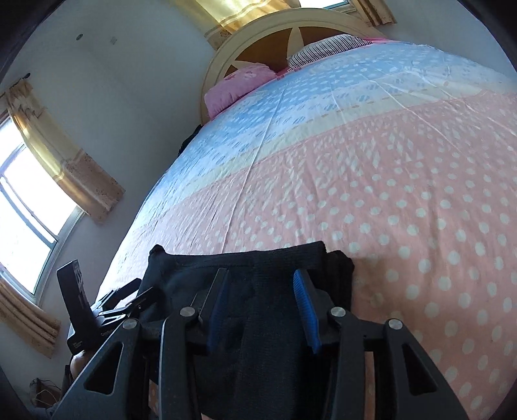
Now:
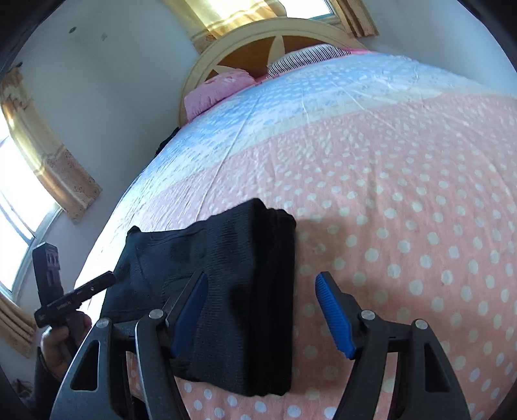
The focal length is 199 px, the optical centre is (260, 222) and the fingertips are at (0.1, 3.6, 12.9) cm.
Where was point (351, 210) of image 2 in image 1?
[413, 251]
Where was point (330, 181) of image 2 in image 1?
[385, 207]
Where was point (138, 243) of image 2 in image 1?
[163, 267]
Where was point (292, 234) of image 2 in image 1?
[350, 283]
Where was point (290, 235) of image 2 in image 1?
[348, 284]
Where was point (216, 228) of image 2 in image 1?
[260, 267]
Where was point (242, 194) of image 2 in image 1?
[279, 213]
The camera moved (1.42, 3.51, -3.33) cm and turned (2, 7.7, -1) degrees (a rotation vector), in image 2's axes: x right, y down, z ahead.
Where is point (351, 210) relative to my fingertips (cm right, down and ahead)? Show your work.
Match in image 1: (413, 251)
Lens distortion: too large to triangulate
Estimated depth ≈ 15.1 cm
Right of the camera ≈ 7.4 cm
Down from the camera ≈ -0.9 cm
Offset = (right, down, depth) - fingertips = (7.4, -0.9, 15.1) - (0.1, 3.6, 12.9) = (7.3, -4.5, 2.2) cm
Would the fingertips close on that exact spot? no
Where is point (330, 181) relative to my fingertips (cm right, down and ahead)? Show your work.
Match in image 1: (385, 207)
Lens distortion: noticeable, but triangulation still works here
Without the rotation = (385, 207) rotated by (-2, -7.7, 1) degrees = (350, 217)
Parallax in y = 217 - 181 = 36 px
Pixels from centre = 217 - 222 = -5 px
Depth = (focal length · move down - pixels from centre · move ahead) / parallax = (199 · 3.51 - (-5) · (-3.33)) / 36 = (698.49 - 16.65) / 36 = 681.84 / 36 = 18.9 cm
Right of the camera ≈ 7.0 cm
Down from the camera ≈ -4.1 cm
Offset = (right, down, depth) - fingertips = (7.0, -4.1, 18.9) - (0.1, 3.6, 12.9) = (6.9, -7.7, 6.0) cm
Would the fingertips close on that exact spot? no
